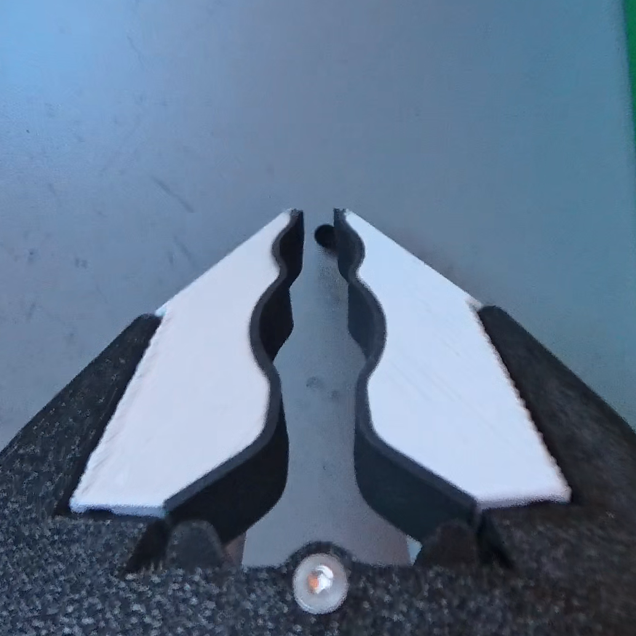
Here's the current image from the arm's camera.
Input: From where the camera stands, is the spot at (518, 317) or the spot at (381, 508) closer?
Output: Closer: the spot at (381, 508)
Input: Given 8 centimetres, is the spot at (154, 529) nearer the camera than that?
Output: yes
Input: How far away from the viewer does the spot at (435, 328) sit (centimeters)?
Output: Close to 9.3 centimetres.
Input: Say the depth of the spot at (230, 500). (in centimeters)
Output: Looks like 7.1 centimetres.
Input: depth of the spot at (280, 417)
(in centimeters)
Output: I'd say 7.7 centimetres.
